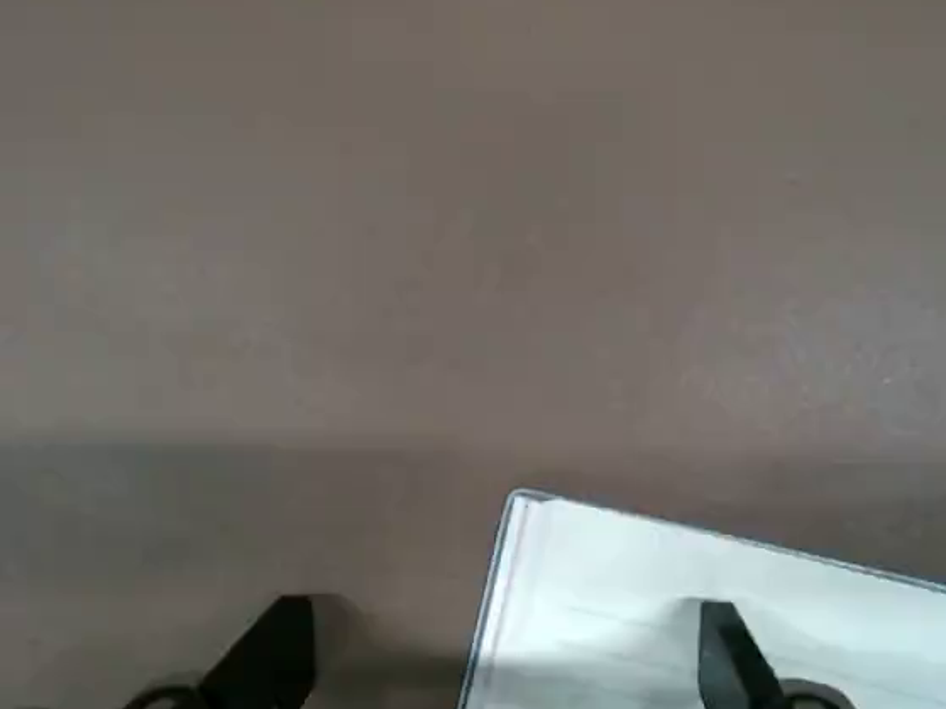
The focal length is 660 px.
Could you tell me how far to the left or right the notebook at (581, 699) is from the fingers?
16 millimetres right

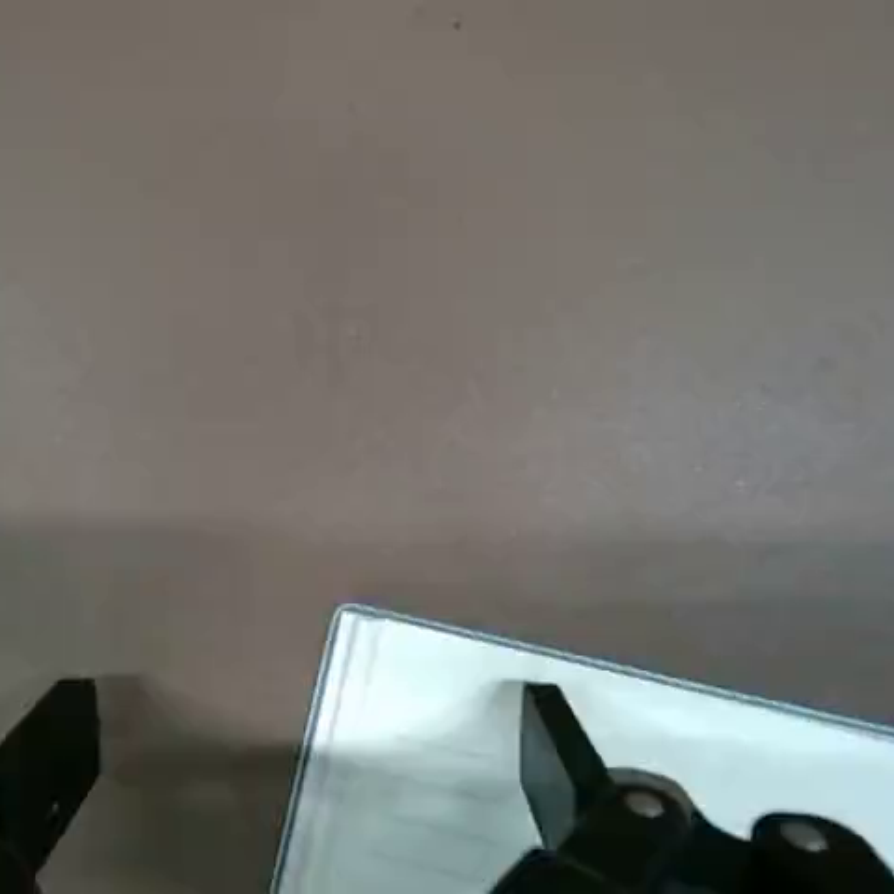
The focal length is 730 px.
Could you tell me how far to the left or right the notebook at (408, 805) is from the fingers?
20 millimetres right

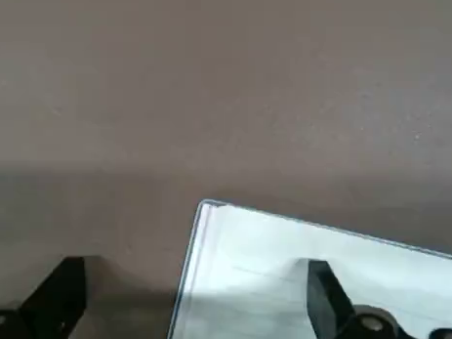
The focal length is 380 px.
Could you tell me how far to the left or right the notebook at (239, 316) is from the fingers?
17 millimetres right

